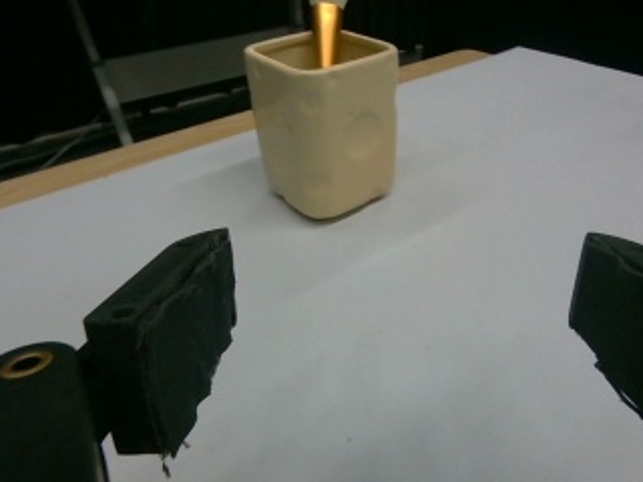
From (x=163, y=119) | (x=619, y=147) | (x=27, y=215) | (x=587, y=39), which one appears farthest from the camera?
(x=163, y=119)

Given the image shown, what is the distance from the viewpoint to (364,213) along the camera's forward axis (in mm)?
329

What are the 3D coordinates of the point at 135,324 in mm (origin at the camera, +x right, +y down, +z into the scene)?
(-27, 12, 66)

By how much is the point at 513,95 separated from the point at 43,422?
549 mm

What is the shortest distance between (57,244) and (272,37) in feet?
5.30

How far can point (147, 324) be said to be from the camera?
6.8 centimetres

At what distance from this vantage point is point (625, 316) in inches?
3.02

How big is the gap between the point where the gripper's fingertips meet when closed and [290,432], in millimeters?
123

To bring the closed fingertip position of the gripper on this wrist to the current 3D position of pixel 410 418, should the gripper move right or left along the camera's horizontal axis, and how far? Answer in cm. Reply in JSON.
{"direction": "right", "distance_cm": 2.1}

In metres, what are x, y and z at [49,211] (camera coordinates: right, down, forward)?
(-0.212, -0.023, 0.363)

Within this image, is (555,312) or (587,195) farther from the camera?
(587,195)

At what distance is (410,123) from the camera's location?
1.475 feet

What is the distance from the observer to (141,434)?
0.232 feet

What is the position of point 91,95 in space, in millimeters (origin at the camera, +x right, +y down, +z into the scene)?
(-1002, -639, 2011)

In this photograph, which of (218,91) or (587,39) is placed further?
(218,91)

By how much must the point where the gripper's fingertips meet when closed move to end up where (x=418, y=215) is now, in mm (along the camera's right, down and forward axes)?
(53, -26, 209)

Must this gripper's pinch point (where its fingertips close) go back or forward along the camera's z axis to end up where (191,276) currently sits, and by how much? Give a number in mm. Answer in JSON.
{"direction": "back", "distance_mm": 29}

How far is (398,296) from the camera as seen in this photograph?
0.853 ft

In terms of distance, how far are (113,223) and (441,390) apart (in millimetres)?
265

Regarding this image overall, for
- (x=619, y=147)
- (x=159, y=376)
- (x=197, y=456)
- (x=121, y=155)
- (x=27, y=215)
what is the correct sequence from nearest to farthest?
(x=159, y=376) < (x=197, y=456) < (x=27, y=215) < (x=619, y=147) < (x=121, y=155)

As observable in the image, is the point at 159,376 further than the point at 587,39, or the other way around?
the point at 587,39

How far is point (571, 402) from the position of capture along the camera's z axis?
0.20 m

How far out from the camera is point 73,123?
2.03 m

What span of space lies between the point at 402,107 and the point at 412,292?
287 mm

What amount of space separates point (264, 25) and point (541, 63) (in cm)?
173.0

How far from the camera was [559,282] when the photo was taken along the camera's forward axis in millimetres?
258

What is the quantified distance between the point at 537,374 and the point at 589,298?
5.68 inches
